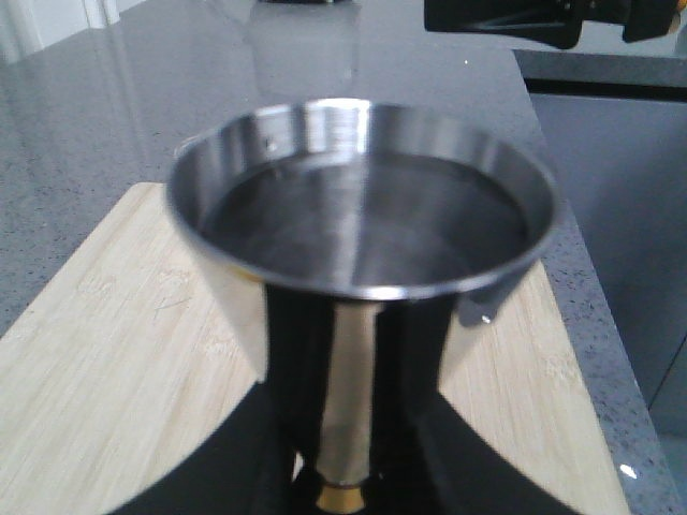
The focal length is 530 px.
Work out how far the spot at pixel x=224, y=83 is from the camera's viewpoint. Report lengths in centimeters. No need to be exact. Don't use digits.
sixty-one centimetres
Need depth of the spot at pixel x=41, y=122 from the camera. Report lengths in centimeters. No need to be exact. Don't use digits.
fifty-one centimetres
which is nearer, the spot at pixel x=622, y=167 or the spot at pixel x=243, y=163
the spot at pixel x=243, y=163
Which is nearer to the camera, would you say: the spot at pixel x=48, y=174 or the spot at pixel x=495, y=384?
the spot at pixel x=495, y=384
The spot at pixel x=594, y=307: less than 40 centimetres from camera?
yes
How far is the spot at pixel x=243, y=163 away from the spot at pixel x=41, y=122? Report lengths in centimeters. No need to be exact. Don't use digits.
fifty-one centimetres
